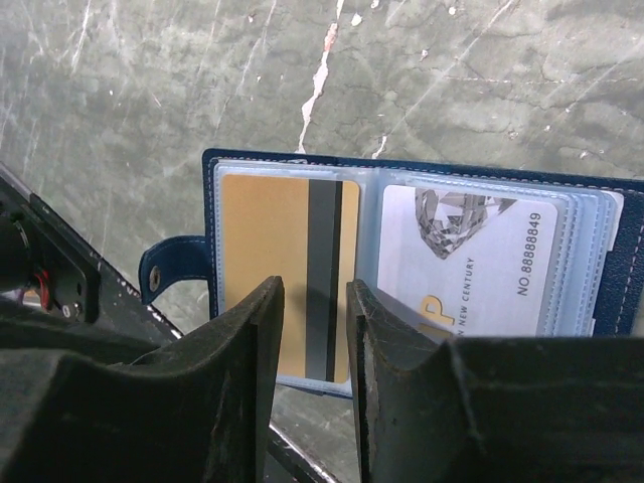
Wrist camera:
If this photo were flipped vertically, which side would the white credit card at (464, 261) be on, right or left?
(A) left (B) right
(B)
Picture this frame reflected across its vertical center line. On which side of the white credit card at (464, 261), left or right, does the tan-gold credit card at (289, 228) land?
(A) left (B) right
(B)
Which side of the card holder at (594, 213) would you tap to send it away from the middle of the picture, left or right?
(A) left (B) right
(A)
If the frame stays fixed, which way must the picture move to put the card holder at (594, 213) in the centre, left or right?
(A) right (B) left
(B)
